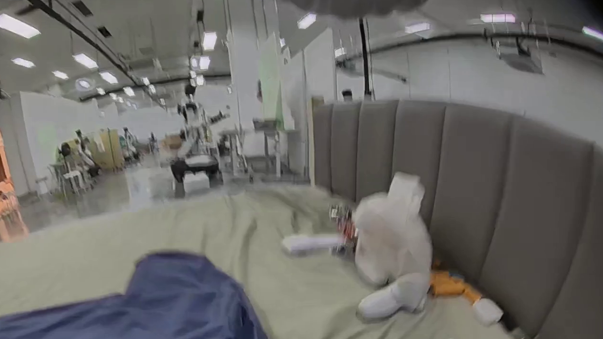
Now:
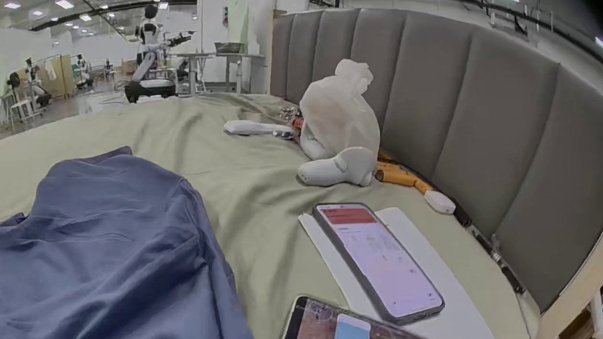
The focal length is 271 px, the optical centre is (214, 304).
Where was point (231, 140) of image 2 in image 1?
[290, 263]
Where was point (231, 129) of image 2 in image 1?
[289, 249]
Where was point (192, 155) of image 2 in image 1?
[257, 286]
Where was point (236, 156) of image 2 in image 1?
[299, 287]
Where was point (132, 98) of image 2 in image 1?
[178, 175]
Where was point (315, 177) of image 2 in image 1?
[374, 313]
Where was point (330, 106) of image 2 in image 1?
[385, 231]
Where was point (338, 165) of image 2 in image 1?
[394, 297]
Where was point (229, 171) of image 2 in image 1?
[295, 311]
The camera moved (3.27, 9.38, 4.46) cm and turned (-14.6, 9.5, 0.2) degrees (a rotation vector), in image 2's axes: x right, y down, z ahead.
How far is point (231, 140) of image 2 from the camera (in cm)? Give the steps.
Match in image 1: (290, 263)
Lens distortion: too large to triangulate
Depth by eye ≈ 43.2 cm
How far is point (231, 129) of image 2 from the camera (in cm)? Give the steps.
Match in image 1: (289, 249)
Lens distortion: too large to triangulate
Depth by eye ≈ 45.4 cm
